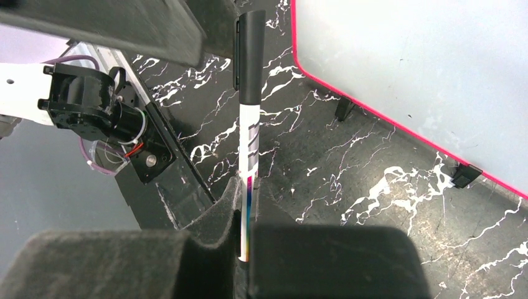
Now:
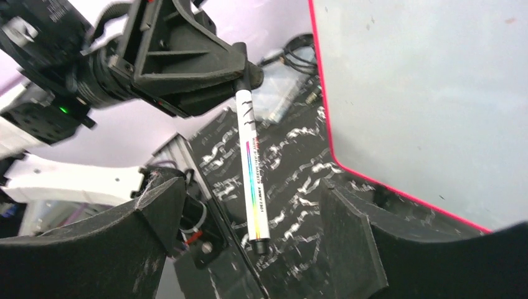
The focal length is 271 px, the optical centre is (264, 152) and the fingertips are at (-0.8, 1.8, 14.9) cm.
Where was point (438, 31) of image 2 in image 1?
out of view
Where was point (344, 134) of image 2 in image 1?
[309, 29]
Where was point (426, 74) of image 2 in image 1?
out of view
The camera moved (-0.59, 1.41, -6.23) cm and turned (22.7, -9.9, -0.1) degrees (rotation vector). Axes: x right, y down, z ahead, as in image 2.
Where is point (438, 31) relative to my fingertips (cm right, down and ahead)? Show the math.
Same point in image 1: out of view, so can't triangulate
Depth ~ 22.6 cm
Right of the camera ~ 14.7 cm
Down from the camera ~ -10.2 cm
Offset = (right, down, depth) - fingertips = (14.7, -10.2, 22.6) - (-0.8, 1.8, 14.9) = (15.5, -12.0, 7.7) cm
Would closing now pinch that exact spot? no
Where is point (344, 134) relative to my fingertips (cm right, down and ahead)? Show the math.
Same point in image 1: (309, 29)
Lens distortion: small
Corrected for the turn = (309, 29) rotated by (-22.7, 9.9, 0.1) degrees = (353, 142)
Shift in x = 353 - 344 = 9 px, too small to triangulate
Depth ~ 37.6 cm
Right of the camera = (x - centre x) * depth / focal length = (344 - 264) * 37.6 / 271 = 11.1 cm
Down from the camera = (y - centre y) * depth / focal length = (134 - 152) * 37.6 / 271 = -2.5 cm
Offset = (right, down, depth) - fingertips = (11.1, -2.5, 37.6) - (-0.8, 1.8, 14.9) = (11.9, -4.3, 22.7) cm
Would closing now pinch that exact spot? no
